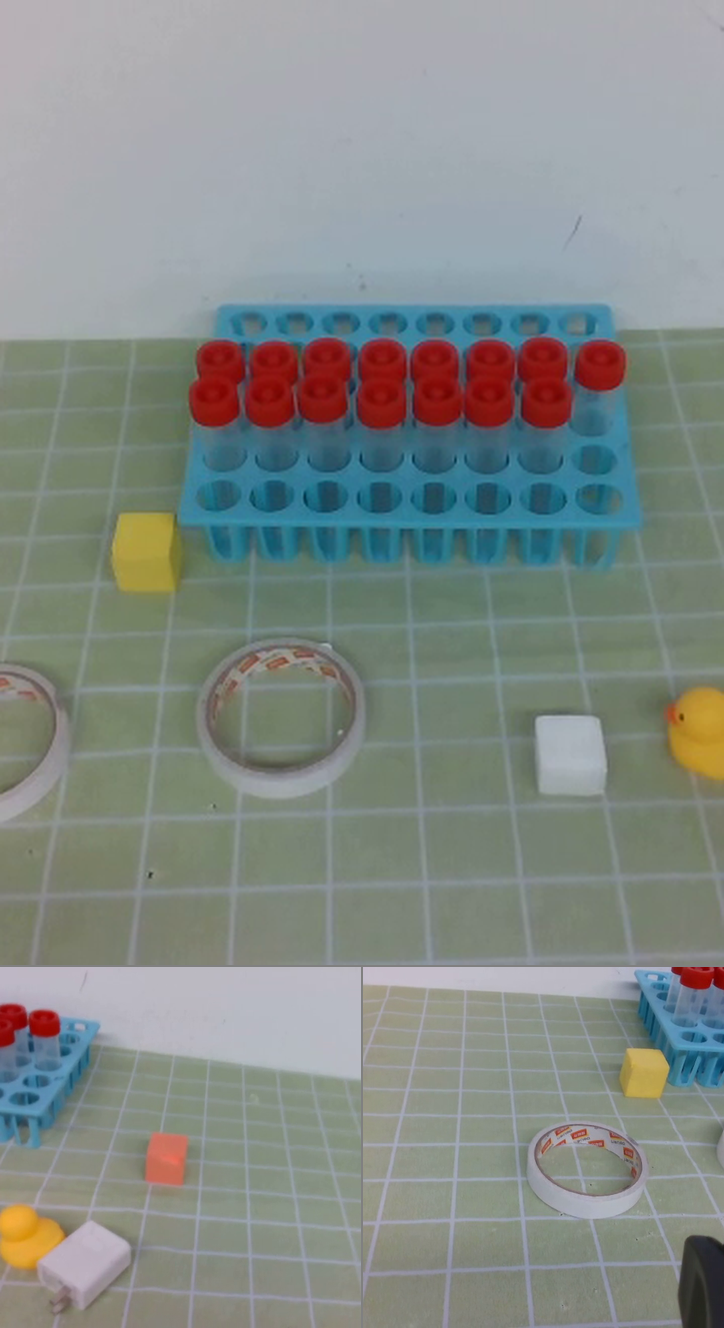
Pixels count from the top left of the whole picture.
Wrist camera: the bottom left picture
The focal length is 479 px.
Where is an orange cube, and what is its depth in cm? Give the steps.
Position in the image: (166, 1158)
Edges: (163, 1183), (168, 1134)
Span in pixels = sqrt((168 - 163)^2 + (1183 - 1134)^2) = 49 px
True span: about 5.0 cm
Distance from the camera = focal length * true span / span in pixels = 479 * 5.0 / 49 = 48.9 cm
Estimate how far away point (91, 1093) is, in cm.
59.4
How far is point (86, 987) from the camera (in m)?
0.645
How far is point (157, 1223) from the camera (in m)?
0.446
